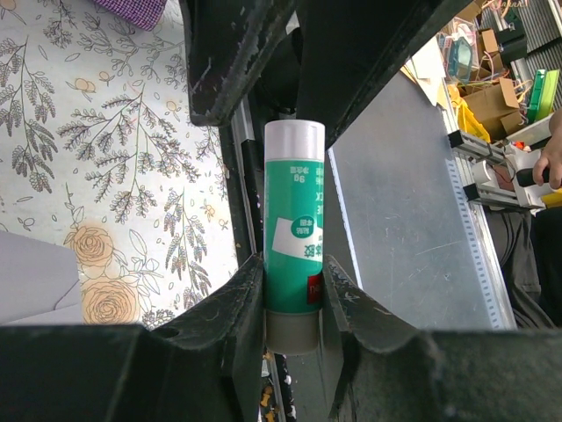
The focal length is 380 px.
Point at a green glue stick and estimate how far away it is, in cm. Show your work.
Location: (295, 136)
Edges: (294, 120), (294, 354)
Size in the image = 354 - 120 = 234 px
Physical size ~ 7.3 cm
Depth = focal length * physical size / size in the image = 380 * 7.3 / 234 = 11.9 cm
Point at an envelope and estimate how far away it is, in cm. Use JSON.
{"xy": [0, 276], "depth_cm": 20.7}
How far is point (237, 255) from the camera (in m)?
0.327
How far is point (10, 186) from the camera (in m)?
0.226
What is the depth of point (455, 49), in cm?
259.4
